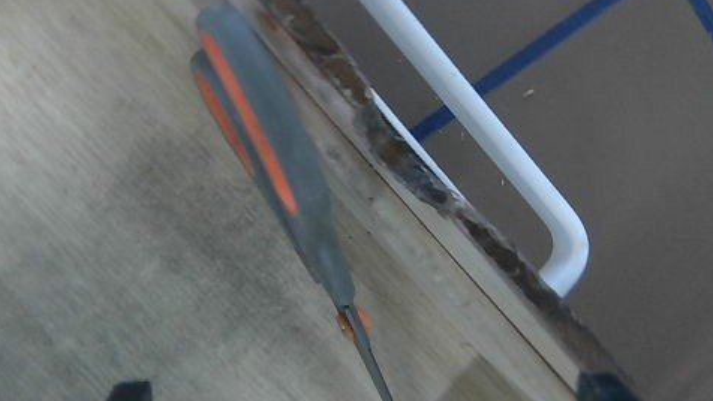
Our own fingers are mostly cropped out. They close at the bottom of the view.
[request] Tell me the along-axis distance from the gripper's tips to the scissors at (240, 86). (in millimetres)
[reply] 52 mm
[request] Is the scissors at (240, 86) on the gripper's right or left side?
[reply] left
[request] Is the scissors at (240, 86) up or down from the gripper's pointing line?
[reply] up
